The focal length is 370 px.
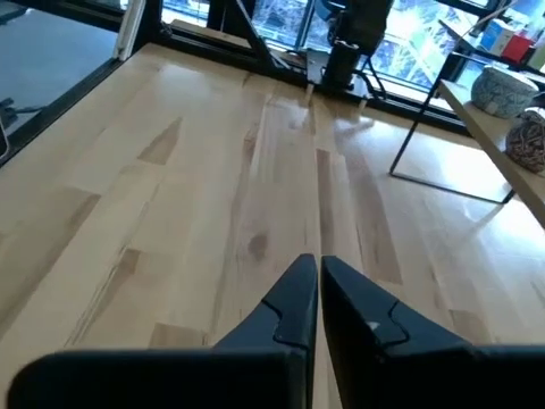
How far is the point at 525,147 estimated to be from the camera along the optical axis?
0.301 m

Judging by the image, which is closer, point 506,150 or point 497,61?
point 506,150

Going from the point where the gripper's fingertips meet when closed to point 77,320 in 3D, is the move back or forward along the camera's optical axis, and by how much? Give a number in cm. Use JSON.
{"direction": "forward", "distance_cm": 16.2}

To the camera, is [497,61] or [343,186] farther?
[497,61]

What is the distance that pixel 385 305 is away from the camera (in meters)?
0.072

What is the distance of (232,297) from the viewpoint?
0.317 meters

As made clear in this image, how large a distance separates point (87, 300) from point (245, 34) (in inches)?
22.02

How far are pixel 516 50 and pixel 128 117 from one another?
96.04 inches

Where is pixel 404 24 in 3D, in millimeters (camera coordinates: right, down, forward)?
(1165, -1584, 3180)

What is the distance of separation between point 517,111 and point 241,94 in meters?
0.406

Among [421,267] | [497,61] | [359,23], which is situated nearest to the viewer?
[421,267]

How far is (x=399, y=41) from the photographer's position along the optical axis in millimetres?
3235

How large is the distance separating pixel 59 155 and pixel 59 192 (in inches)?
2.39

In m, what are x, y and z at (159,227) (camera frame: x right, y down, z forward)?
(-0.107, 0.022, 0.354)

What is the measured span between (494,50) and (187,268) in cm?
250.0

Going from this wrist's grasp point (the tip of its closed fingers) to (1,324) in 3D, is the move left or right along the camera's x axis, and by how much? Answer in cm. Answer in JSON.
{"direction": "left", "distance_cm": 19.9}

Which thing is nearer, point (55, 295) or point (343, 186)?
point (55, 295)

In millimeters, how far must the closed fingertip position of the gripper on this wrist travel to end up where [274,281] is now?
239

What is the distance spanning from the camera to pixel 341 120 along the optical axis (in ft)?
2.138

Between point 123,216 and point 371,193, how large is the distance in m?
0.311

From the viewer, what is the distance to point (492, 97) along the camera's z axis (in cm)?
39.3

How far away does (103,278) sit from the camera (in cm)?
29.9

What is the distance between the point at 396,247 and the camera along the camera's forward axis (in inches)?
16.66

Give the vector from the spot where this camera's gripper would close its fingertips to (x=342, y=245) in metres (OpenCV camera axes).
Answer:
(0.061, 0.027, 0.293)

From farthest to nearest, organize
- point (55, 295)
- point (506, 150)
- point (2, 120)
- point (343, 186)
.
point (343, 186)
point (2, 120)
point (506, 150)
point (55, 295)

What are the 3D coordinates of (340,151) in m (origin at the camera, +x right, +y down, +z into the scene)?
(0.104, -0.081, 0.562)

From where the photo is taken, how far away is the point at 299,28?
10.831 feet
